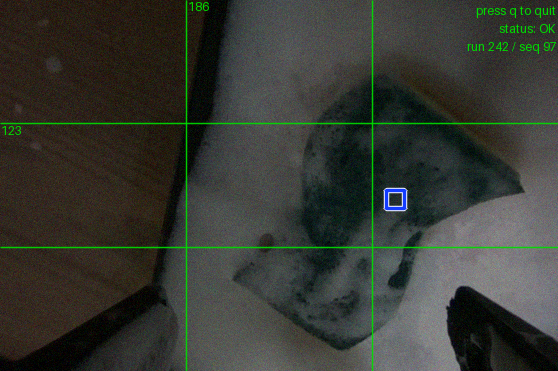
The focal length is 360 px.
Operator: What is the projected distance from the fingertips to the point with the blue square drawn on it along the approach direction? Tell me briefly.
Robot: That'd be 0.068 m.
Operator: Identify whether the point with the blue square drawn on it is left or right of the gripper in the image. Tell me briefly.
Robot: For the point with the blue square drawn on it, it's right.
